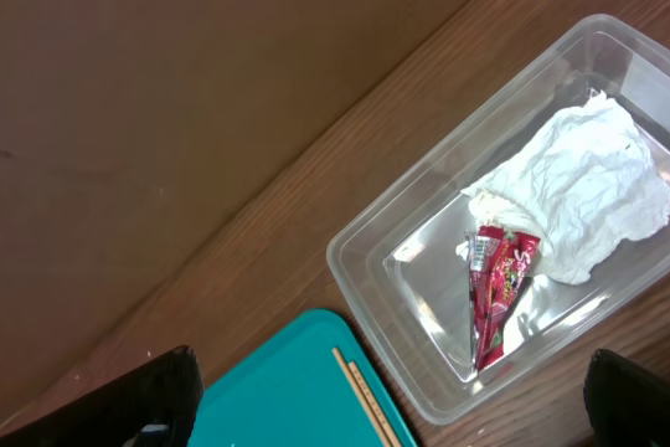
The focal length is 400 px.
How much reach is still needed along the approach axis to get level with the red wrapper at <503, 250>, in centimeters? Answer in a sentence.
The red wrapper at <503, 250> lies ahead of the gripper tips, along the gripper axis, by 25.0 centimeters.
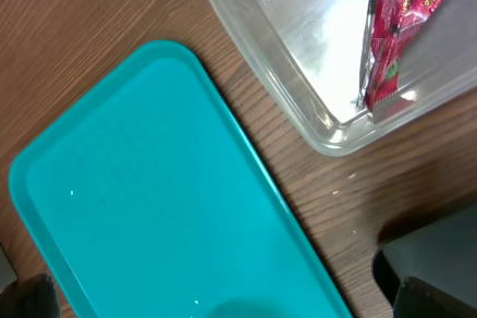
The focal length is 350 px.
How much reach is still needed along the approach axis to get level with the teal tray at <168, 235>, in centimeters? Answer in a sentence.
The teal tray at <168, 235> lies ahead of the gripper tips, along the gripper axis, by 24.7 centimeters.
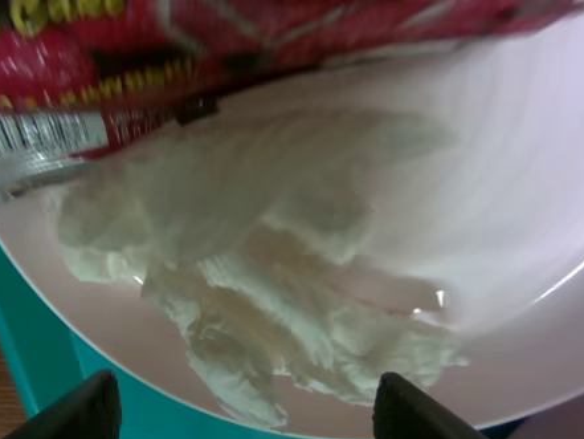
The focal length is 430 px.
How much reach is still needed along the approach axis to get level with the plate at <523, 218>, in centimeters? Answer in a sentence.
The plate at <523, 218> lies ahead of the gripper tips, along the gripper axis, by 3.2 centimeters.
